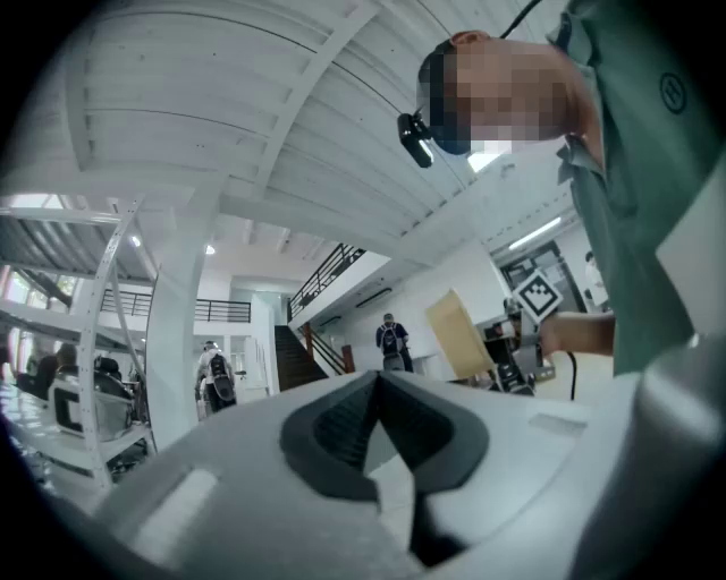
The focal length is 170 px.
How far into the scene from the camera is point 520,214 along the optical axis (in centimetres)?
262.2

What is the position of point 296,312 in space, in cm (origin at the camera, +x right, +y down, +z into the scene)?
(-295.0, 90.6, 644.9)

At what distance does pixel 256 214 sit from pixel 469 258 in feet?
11.564

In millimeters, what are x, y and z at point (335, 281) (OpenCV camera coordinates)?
(-838, -185, 3955)

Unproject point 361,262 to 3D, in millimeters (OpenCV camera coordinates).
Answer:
(-190, -536, 3332)

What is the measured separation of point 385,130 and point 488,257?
9.347 ft

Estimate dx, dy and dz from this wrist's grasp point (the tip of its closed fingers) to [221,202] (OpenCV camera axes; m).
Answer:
(-1.311, -0.818, 1.010)

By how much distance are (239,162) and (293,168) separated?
1.612 feet

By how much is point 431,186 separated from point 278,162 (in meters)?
1.701

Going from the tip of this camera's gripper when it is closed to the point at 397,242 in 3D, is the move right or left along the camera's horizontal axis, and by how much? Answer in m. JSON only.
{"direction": "right", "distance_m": 0.410}

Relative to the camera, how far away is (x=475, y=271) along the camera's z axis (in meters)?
3.037

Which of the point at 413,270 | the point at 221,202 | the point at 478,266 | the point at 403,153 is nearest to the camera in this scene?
the point at 221,202

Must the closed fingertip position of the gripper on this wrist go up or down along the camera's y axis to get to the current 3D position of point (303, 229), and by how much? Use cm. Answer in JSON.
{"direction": "up", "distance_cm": 71.1}

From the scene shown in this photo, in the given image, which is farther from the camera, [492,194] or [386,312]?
[386,312]

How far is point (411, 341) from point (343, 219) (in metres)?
3.103

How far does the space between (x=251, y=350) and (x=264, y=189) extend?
427.3cm

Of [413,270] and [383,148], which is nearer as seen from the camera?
[383,148]

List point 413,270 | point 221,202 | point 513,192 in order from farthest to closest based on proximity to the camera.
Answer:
point 413,270, point 513,192, point 221,202

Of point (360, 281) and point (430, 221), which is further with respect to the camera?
point (360, 281)

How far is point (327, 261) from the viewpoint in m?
4.830

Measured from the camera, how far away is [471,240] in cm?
312.2

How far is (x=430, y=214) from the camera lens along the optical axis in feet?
7.682

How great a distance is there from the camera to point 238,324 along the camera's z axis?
531.2 cm

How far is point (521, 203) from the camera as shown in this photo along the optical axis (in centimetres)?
230.1

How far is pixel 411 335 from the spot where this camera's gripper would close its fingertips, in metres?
4.043

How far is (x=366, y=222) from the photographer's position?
2251 mm

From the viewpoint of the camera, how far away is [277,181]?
1.379 m
